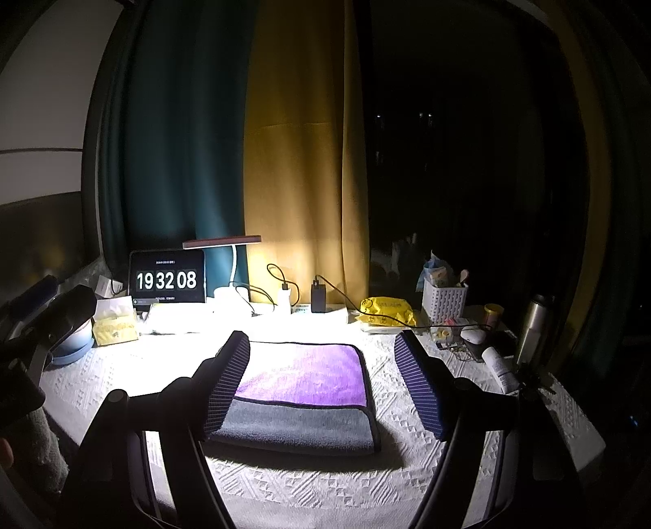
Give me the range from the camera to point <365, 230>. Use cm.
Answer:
61.6
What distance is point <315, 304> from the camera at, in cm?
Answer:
63.3
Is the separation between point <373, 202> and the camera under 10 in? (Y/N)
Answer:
N
